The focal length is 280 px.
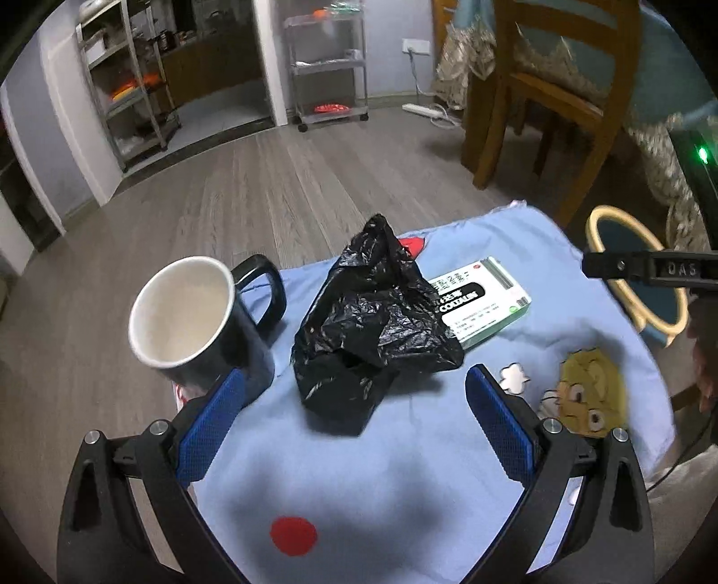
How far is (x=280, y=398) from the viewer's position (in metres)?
0.21

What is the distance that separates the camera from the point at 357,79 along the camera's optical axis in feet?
3.51

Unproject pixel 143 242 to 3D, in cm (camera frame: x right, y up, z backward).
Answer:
(-73.2, 17.7, -73.6)

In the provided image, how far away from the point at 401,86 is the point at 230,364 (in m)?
1.67

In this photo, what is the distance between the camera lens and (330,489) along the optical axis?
0.17 meters

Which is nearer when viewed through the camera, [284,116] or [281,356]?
[281,356]

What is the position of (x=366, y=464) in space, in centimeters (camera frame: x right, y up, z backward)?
(0.8, -13.1, -18.5)

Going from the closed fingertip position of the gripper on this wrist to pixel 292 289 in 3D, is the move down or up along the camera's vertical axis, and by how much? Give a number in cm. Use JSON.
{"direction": "up", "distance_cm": 3.9}

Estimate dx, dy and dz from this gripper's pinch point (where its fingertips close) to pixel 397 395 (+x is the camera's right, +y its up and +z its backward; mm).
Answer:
(35, -49, -88)

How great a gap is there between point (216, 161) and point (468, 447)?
51.66 inches

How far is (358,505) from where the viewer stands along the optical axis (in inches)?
6.45

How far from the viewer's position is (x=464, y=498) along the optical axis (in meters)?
0.16

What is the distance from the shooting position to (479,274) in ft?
0.85

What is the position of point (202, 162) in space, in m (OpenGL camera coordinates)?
(-0.716, 0.615, -1.040)

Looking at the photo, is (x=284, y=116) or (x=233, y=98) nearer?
(x=284, y=116)

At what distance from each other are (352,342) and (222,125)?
1.82 meters

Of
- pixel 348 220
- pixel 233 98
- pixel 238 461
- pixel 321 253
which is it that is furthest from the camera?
pixel 233 98

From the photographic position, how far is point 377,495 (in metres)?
0.17

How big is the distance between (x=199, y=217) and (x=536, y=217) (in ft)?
2.95

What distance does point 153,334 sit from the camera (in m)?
0.15

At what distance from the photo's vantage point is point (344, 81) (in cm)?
106.7

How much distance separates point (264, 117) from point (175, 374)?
1663 millimetres

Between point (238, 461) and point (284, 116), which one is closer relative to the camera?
point (238, 461)

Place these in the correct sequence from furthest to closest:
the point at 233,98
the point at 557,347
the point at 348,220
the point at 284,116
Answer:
the point at 233,98, the point at 284,116, the point at 348,220, the point at 557,347

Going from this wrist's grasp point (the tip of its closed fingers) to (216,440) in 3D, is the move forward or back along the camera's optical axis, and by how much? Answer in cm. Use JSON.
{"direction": "back", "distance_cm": 5.3}

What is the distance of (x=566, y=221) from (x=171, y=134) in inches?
91.54

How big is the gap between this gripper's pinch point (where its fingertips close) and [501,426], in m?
0.07
